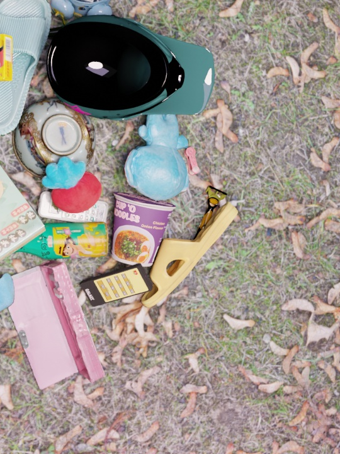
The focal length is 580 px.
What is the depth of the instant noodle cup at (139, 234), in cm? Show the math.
Edges: (143, 196), (143, 266)
Real span ≈ 13.4 cm
Apparent span = 266 − 196 = 70 px
Distance = focal length × real span ÷ apparent span = 580 × 13.4 ÷ 70 = 111.0 cm
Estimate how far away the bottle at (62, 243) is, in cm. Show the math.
Edges: (18, 249), (108, 249)
Real span ≈ 16.8 cm
Apparent span = 108 − 18 = 90 px
Distance = focal length × real span ÷ apparent span = 580 × 16.8 ÷ 90 = 108.3 cm
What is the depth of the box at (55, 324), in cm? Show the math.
Edges: (47, 261), (91, 382)
Real span ≈ 23.8 cm
Apparent span = √((91 − 47)² + (382 − 261)²) = 129 px
Distance = focal length × real span ÷ apparent span = 580 × 23.8 ÷ 129 = 107.0 cm
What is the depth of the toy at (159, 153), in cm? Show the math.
Edges: (157, 114), (158, 200)
Real span ≈ 16.5 cm
Apparent span = √((158 − 157)² + (200 − 114)²) = 86 px
Distance = focal length × real span ÷ apparent span = 580 × 16.5 ÷ 86 = 111.3 cm
